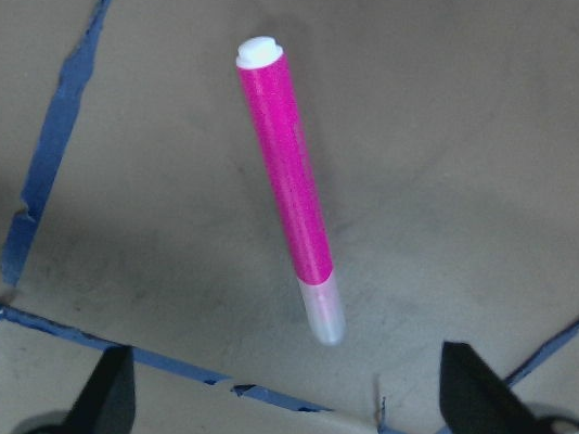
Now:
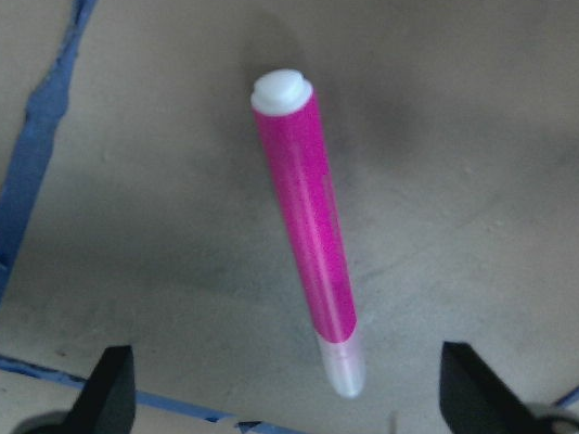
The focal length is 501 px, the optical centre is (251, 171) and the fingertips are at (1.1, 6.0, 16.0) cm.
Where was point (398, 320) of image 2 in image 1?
[370, 271]
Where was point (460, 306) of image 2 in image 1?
[422, 257]
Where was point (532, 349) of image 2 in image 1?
[493, 304]
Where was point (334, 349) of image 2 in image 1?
[314, 293]
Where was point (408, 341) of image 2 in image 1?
[380, 293]
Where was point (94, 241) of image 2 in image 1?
[109, 194]
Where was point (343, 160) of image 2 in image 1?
[313, 117]
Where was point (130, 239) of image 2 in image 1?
[139, 192]
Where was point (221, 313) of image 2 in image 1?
[216, 266]
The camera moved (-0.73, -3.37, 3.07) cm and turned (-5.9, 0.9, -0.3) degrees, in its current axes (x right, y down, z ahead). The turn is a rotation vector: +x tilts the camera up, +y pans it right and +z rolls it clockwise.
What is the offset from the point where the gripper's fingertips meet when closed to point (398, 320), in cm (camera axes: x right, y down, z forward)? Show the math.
Same point in image 1: (370, 271)
Lens distortion: small
Without the rotation = (370, 271) rotated by (5.9, -0.9, 0.3) degrees = (360, 219)
Disparity in y = 219 - 320 = -101 px
Pixels from centre = 219 - 171 = 48 px
Depth = (focal length · move down - pixels from centre · move ahead) / disparity = (501 · (-3.37) - 48 · 3.07) / (-101) = (-1688.37 - 147.36) / (-101) = -1835.73 / (-101) = 18.2 cm
Right of the camera = (x - centre x) · depth / focal length = (398 - 251) · 18.2 / 501 = 5.3 cm
Down from the camera = (y - centre y) · depth / focal length = (320 - 171) · 18.2 / 501 = 5.4 cm
Offset = (right, down, depth) - fingertips = (5.3, 5.4, 18.2) - (1.1, 6.0, 16.0) = (4.2, -0.6, 2.2) cm
Is that point where the fingertips would close? no
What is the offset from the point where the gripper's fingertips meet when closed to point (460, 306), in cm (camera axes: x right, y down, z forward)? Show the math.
Same point in image 1: (422, 257)
Lens distortion: small
Without the rotation = (422, 257) rotated by (5.9, -0.9, 0.3) degrees = (411, 205)
Disparity in y = 205 - 306 = -101 px
Pixels from centre = 205 - 171 = 34 px
Depth = (focal length · move down - pixels from centre · move ahead) / disparity = (501 · (-3.37) - 34 · 3.07) / (-101) = (-1688.37 - 104.38) / (-101) = -1792.75 / (-101) = 17.8 cm
Right of the camera = (x - centre x) · depth / focal length = (460 - 251) · 17.8 / 501 = 7.4 cm
Down from the camera = (y - centre y) · depth / focal length = (306 - 171) · 17.8 / 501 = 4.8 cm
Offset = (right, down, depth) - fingertips = (7.4, 4.8, 17.8) - (1.1, 6.0, 16.0) = (6.3, -1.2, 1.8) cm
Is that point where the fingertips would close? no
